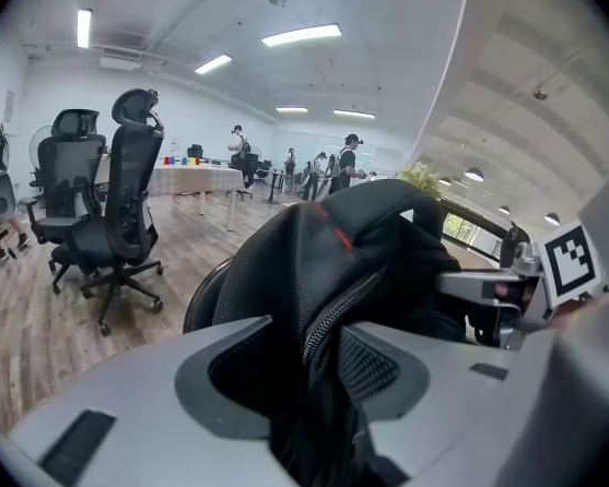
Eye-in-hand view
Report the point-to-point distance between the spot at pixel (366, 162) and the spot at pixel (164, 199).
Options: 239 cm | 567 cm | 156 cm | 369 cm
567 cm
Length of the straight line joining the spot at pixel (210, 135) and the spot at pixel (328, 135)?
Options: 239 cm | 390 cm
390 cm
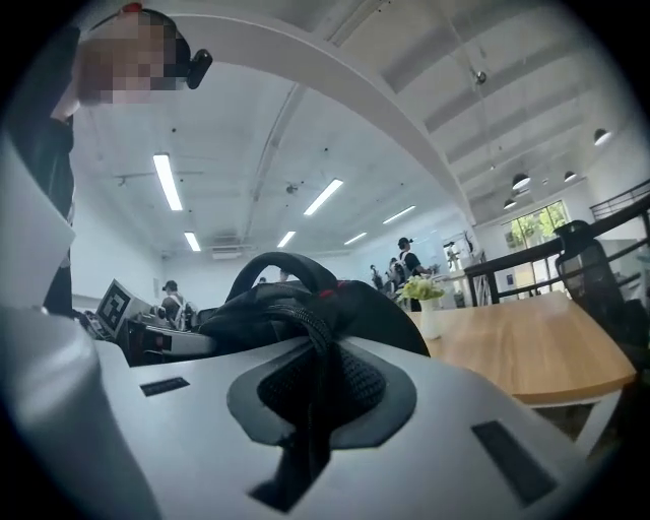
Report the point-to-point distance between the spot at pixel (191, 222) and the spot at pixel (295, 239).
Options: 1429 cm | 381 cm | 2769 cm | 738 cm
381 cm
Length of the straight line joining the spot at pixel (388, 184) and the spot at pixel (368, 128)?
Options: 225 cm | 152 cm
225 cm
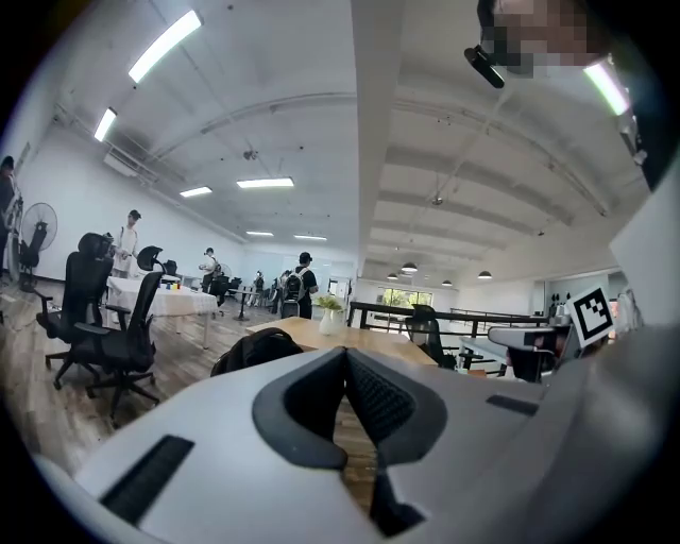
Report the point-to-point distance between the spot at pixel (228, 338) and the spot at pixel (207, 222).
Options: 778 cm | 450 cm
450 cm
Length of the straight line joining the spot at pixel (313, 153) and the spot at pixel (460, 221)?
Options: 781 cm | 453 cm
453 cm
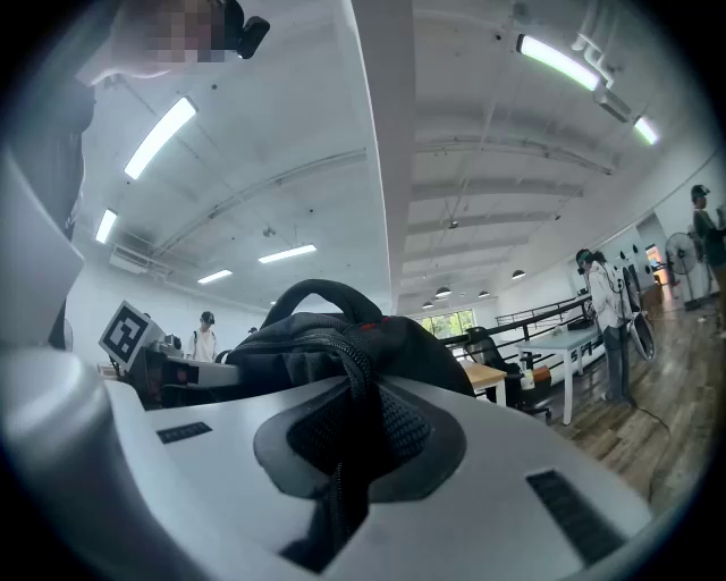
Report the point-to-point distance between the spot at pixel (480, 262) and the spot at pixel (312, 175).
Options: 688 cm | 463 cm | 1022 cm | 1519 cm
688 cm
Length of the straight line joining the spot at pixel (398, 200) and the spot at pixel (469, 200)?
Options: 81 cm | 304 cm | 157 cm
304 cm
